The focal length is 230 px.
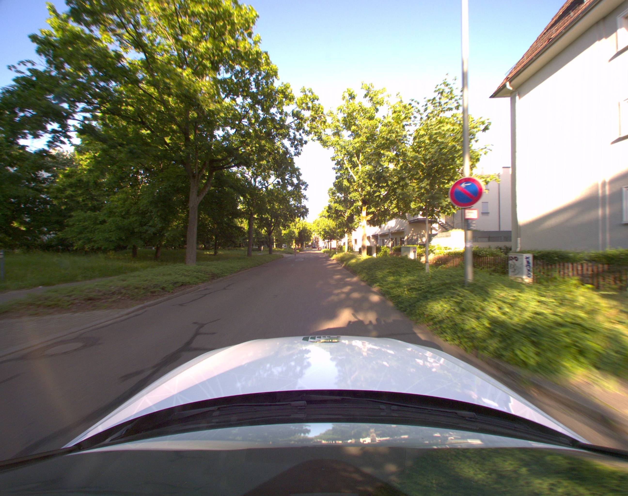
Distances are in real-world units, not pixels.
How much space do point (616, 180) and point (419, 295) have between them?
9.86 meters

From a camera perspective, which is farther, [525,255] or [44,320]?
[525,255]

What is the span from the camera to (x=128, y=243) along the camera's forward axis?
49.5 ft

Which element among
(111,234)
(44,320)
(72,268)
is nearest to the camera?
(44,320)

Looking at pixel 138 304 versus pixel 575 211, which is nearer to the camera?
pixel 138 304

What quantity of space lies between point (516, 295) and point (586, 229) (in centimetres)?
957

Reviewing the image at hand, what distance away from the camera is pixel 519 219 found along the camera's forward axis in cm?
1269

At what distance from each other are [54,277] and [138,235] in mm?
6425

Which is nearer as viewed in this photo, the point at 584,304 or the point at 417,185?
the point at 584,304

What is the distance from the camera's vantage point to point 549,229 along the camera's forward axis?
439 inches

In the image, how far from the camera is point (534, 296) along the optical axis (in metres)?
3.97

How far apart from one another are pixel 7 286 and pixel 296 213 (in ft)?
80.5

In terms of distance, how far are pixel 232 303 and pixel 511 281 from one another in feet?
22.0

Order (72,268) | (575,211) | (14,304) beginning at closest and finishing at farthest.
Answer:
(14,304) < (575,211) < (72,268)

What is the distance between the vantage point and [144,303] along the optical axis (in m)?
6.57

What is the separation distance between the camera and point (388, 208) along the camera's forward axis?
847 inches

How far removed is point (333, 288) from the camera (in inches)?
330

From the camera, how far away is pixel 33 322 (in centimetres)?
491

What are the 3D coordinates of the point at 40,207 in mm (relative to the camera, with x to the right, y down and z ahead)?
(-22132, -3044, 18718)

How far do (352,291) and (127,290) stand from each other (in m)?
6.80

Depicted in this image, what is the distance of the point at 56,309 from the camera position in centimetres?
570

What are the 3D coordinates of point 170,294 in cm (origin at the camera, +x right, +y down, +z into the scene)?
(-494, 157, 788)

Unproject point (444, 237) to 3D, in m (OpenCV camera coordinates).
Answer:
(11.15, -0.82, 20.83)
